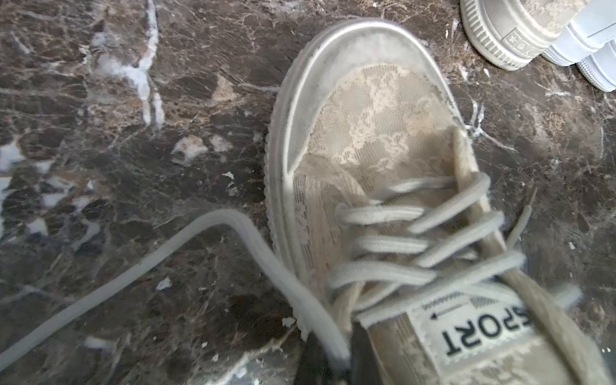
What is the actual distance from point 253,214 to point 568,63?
35.1cm

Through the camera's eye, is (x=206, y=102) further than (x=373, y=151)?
Yes

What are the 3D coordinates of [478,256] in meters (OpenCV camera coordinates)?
(0.057, 0.019, 0.102)

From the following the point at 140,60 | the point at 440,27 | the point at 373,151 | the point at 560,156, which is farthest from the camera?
the point at 560,156

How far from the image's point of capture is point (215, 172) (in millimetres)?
161

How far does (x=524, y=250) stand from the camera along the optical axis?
23.5cm

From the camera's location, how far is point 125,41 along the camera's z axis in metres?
0.157

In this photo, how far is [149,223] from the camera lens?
14.7 centimetres

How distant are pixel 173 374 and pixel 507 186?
24.9 centimetres

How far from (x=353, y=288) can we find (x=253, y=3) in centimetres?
17.1

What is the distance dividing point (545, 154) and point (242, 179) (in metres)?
0.273

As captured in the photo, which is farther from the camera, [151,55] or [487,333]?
[151,55]

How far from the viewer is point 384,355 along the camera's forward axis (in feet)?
0.303

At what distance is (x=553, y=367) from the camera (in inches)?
3.15

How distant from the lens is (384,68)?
0.468ft

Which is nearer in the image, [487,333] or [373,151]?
[487,333]

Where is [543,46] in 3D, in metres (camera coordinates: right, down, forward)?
(0.195, -0.113, 0.238)

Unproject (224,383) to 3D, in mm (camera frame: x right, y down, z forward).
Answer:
(-36, 77, 147)

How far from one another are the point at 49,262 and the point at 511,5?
322mm

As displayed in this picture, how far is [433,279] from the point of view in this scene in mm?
96

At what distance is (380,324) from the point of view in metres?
0.095

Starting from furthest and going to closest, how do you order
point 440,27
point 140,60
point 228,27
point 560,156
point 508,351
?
point 560,156 > point 440,27 > point 228,27 > point 140,60 > point 508,351

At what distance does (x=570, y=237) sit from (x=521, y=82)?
0.139 metres
